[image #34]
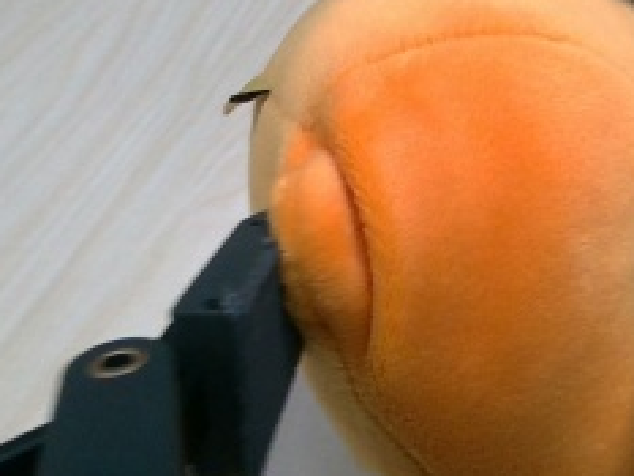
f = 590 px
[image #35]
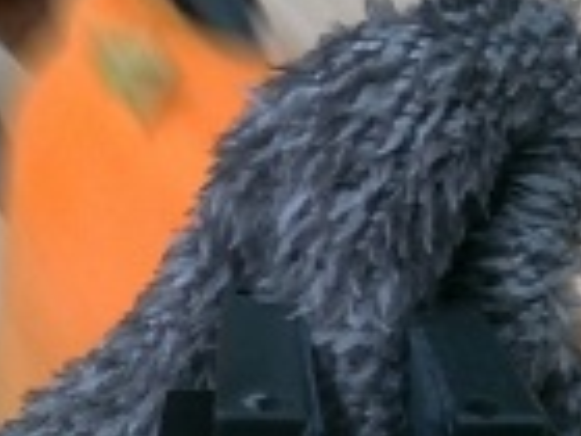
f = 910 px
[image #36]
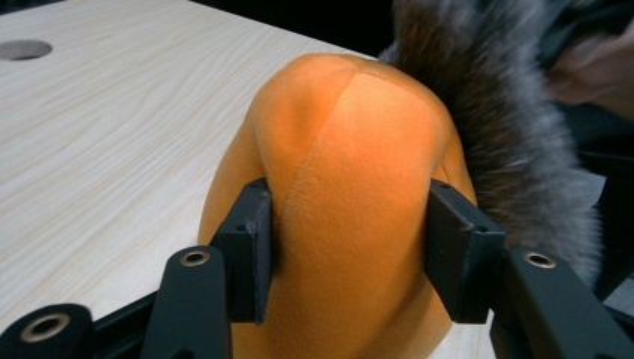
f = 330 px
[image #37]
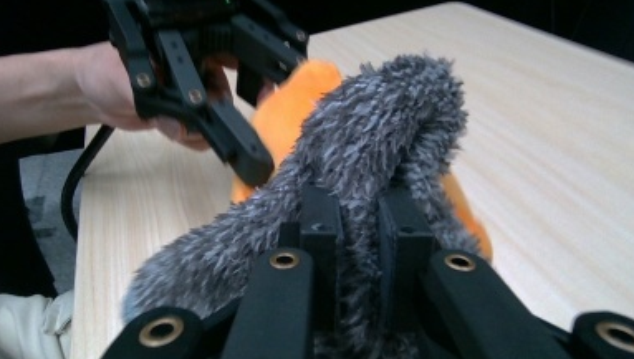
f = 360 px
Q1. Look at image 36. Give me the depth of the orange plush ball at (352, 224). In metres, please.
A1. The depth is 0.082 meters.

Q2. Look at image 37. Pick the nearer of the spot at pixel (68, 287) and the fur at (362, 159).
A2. The fur at (362, 159), I think.

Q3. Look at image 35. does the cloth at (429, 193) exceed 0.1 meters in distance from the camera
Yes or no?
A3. no

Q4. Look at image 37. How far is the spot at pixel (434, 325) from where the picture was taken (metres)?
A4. 0.064 meters, roughly.

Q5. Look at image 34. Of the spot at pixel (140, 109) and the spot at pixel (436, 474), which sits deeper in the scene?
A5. My answer is the spot at pixel (140, 109).

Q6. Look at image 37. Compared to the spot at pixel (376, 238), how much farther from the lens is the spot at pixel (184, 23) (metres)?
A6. Roughly 0.094 meters.

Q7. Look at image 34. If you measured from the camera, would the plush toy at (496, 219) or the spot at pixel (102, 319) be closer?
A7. Looks like the plush toy at (496, 219).

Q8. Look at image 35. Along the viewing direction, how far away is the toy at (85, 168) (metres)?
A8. 0.147 meters or so.

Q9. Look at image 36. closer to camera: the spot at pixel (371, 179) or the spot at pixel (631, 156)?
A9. It looks like the spot at pixel (371, 179) is nearer.

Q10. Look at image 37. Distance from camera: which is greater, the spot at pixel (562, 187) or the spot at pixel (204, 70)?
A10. That's the spot at pixel (562, 187).

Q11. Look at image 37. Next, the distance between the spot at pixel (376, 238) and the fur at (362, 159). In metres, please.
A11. About 0.019 meters apart.

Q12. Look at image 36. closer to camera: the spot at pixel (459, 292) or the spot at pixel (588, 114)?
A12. The spot at pixel (459, 292) is closer.

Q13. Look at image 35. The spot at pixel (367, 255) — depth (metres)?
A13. Roughly 0.086 meters.

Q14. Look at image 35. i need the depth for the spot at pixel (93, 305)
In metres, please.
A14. The camera is 0.145 meters from the spot at pixel (93, 305).

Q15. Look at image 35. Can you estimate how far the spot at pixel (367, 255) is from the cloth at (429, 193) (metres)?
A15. Looks like 0.008 meters.

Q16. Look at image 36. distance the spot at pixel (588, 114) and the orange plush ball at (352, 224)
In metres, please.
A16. My estimate is 0.340 meters.

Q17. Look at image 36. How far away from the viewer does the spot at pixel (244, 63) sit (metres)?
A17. 0.382 meters, roughly.

